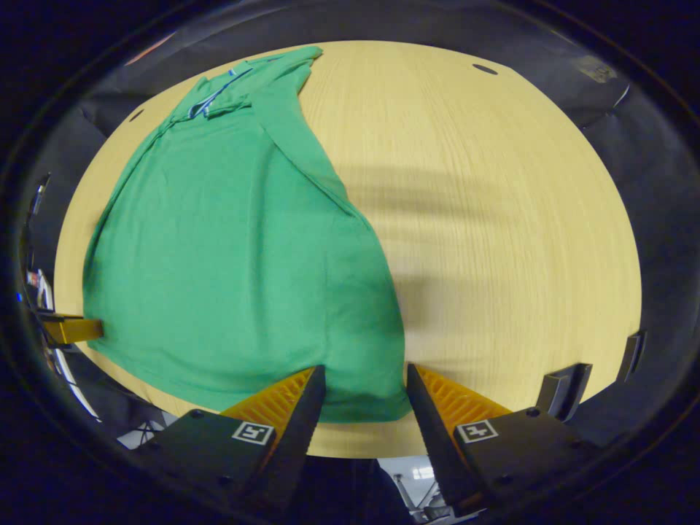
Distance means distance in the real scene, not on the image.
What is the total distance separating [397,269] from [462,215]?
6.9 centimetres

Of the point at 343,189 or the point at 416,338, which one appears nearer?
the point at 416,338

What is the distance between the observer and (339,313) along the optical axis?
0.468ft

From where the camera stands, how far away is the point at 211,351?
5.41 inches

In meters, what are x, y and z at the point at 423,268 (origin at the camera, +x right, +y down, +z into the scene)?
(0.048, 0.004, 0.149)

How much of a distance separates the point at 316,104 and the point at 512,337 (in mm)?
301

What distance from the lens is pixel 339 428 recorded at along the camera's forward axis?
12.9 cm

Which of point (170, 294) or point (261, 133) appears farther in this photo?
point (261, 133)

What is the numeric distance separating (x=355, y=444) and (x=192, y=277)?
188 mm

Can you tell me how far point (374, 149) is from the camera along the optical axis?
0.174m

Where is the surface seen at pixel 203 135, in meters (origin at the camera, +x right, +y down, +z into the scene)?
(-0.167, -0.162, 0.187)

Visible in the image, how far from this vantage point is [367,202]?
0.161 m

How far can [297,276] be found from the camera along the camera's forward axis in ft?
0.491

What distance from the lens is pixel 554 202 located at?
6.20 inches

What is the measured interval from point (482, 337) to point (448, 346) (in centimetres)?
2.6

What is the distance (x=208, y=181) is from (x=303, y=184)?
92 millimetres

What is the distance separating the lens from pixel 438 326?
0.139 meters

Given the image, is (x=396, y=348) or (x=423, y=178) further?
(x=423, y=178)

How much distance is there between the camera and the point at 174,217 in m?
0.163

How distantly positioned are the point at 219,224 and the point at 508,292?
8.79 inches

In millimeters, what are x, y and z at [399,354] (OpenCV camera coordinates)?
(31, 66, 136)
